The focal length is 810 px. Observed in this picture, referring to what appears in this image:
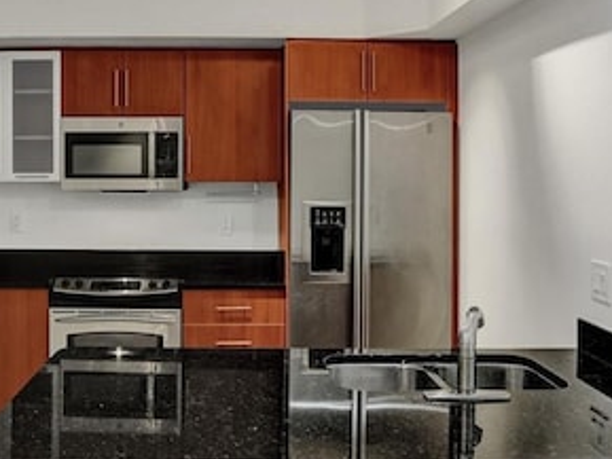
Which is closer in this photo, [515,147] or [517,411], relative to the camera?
[517,411]

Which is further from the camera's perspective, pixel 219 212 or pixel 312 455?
pixel 219 212

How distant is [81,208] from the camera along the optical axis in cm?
461

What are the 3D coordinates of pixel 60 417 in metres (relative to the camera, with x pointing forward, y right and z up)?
(1.81, -0.56, -0.42)

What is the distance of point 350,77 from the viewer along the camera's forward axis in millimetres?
4049

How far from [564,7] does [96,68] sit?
8.04ft

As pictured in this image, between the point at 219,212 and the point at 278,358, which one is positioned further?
the point at 219,212

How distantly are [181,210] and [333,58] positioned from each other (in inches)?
51.1

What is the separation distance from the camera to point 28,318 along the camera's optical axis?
4.05 m

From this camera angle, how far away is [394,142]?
4.00 meters

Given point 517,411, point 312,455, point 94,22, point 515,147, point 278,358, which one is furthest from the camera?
point 94,22

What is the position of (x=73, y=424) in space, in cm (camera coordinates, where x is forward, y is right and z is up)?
(177, -52, -43)

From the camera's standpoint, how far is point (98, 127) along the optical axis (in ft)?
13.7

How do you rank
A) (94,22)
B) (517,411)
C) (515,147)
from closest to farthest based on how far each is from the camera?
(517,411)
(515,147)
(94,22)

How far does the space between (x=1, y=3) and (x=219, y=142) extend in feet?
4.33

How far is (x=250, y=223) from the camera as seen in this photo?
15.4 feet

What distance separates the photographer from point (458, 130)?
407 cm

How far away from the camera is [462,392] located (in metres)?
2.15

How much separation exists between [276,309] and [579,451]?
252cm

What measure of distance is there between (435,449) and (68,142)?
119 inches

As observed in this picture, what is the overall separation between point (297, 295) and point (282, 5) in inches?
57.3

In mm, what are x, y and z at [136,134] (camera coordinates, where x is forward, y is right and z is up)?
(4191, -894, 503)

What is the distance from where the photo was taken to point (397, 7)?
3.84 m
